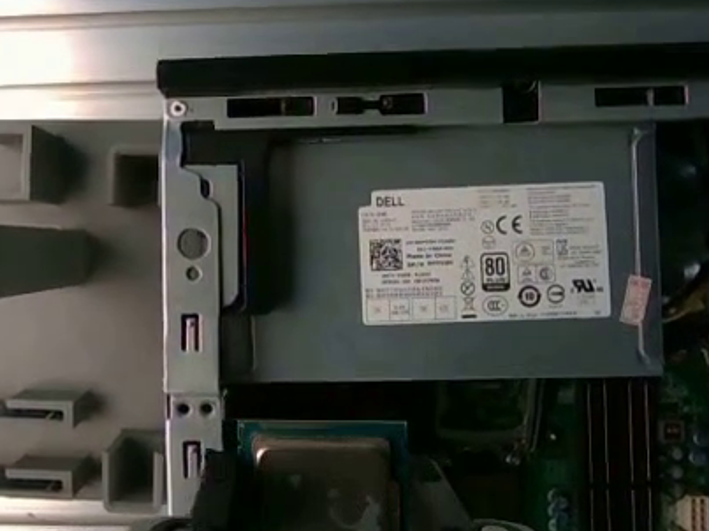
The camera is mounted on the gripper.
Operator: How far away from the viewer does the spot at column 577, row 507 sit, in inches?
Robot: In this image, the depth of the spot at column 577, row 507 is roughly 14.8 inches.
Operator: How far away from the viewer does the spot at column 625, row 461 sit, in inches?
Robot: In this image, the depth of the spot at column 625, row 461 is roughly 14.7 inches.
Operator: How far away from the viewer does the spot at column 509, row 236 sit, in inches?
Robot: In this image, the depth of the spot at column 509, row 236 is roughly 8.9 inches.
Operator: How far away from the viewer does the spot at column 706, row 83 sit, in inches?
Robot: In this image, the depth of the spot at column 706, row 83 is roughly 8.6 inches.
